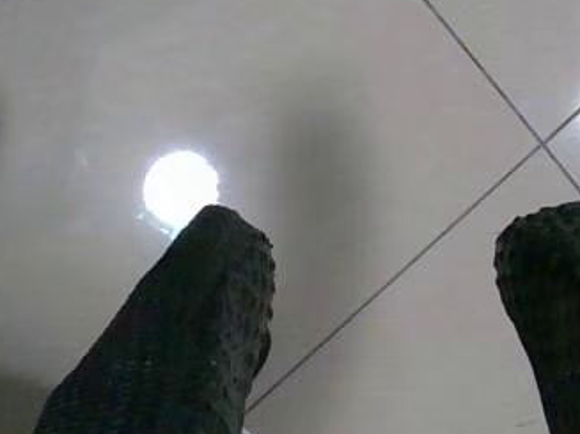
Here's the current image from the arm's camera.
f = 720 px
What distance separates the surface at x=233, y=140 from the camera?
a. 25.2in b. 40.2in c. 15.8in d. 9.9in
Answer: a
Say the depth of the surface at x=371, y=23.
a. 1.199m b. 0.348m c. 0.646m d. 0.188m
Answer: c
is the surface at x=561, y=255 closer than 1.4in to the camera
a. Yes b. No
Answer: b
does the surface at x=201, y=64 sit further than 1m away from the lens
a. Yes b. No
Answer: b
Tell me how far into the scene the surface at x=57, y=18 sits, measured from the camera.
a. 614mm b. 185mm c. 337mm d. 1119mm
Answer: a
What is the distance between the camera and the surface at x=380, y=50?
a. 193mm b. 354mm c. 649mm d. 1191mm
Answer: c
